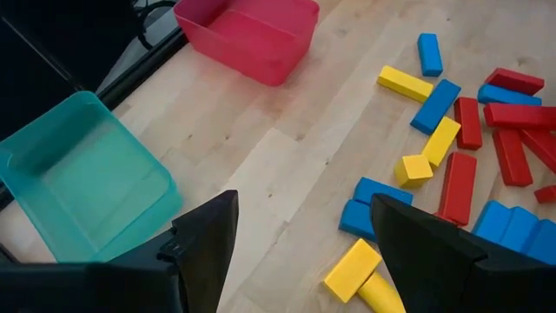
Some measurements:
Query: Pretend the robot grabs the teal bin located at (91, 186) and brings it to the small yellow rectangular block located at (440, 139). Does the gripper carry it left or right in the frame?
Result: right
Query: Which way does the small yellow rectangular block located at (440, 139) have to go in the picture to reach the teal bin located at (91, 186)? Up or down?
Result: down
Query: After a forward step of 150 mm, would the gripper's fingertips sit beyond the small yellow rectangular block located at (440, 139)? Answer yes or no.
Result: no
